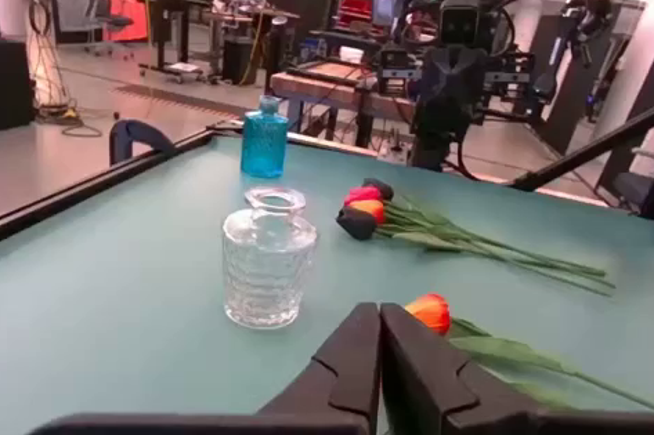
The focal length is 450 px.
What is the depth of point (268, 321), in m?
0.344
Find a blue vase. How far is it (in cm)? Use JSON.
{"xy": [264, 138], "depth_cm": 63.4}
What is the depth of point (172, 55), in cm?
546.8
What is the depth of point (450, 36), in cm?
54.6
